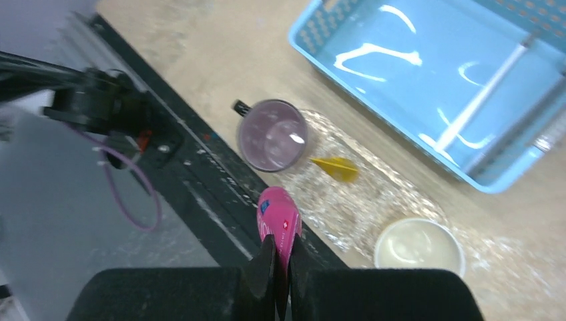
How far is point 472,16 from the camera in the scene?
372 mm

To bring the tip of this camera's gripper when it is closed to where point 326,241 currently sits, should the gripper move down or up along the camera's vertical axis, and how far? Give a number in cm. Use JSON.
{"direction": "down", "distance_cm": 7.3}

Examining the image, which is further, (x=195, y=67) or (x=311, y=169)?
(x=195, y=67)

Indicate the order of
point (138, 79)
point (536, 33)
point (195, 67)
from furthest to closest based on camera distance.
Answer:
point (138, 79), point (195, 67), point (536, 33)

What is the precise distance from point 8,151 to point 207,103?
0.502 meters

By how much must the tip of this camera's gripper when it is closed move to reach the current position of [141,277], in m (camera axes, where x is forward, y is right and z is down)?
(-0.113, -0.015, -0.023)

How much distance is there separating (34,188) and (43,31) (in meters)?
0.320

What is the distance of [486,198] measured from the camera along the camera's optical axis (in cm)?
35.4

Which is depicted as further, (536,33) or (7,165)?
(7,165)

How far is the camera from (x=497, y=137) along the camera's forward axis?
0.351 metres

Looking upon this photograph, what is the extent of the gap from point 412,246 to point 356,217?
0.078 metres

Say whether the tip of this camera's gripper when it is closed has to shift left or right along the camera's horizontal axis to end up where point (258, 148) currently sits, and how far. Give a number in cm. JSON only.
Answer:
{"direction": "left", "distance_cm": 3.8}

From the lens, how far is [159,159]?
1.635ft

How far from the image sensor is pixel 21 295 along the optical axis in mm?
579

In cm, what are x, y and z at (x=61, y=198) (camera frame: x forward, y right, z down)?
(56.7, -45.0, 6.7)

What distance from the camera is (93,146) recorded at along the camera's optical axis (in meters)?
0.552

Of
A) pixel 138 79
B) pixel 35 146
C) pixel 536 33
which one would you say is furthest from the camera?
pixel 35 146

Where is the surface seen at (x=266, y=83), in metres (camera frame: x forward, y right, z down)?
(0.457, -0.034, -0.127)

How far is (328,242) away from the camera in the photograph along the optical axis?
412 mm

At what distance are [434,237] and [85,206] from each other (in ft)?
1.964

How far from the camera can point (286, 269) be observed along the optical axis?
10.7cm

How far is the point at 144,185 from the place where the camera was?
1.663ft

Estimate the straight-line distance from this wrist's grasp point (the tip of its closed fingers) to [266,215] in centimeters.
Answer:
1.6

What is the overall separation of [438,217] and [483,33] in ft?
0.797

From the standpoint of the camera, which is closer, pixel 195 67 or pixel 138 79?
pixel 195 67

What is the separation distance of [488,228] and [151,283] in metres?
0.418

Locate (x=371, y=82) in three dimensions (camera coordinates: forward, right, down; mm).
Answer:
(405, 117, -114)
